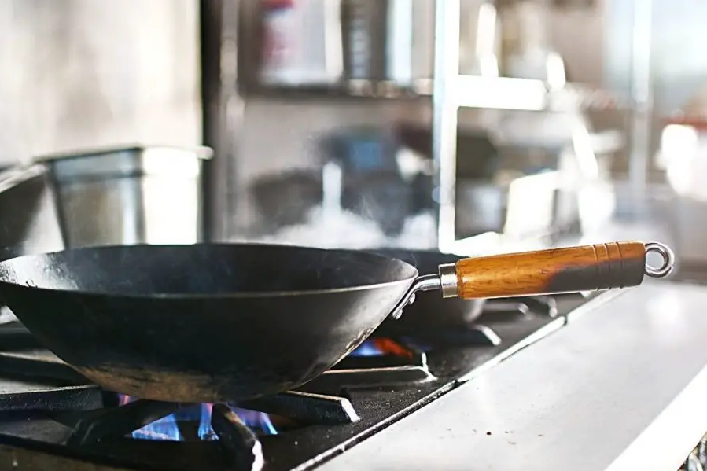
the wok at (255, 305) vs the metal container at (129, 196) farther = The metal container
the wok at (255, 305) overall length = 49 cm
Euclidean the metal container at (129, 196)–the wok at (255, 305) = 69 cm
